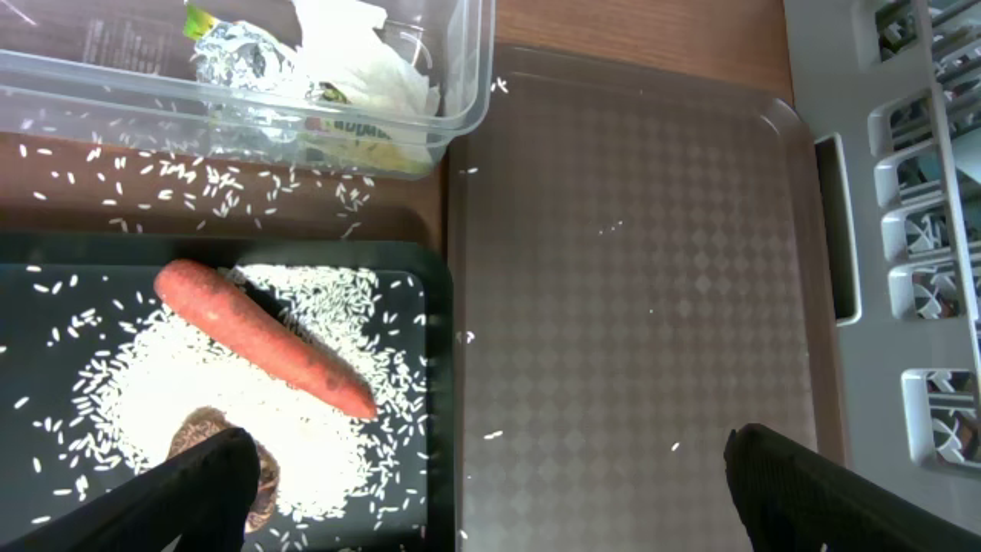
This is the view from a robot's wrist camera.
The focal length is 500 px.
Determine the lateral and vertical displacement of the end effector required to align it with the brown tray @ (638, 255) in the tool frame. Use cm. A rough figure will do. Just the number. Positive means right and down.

[10, 7]

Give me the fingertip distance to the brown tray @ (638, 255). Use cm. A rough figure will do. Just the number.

28

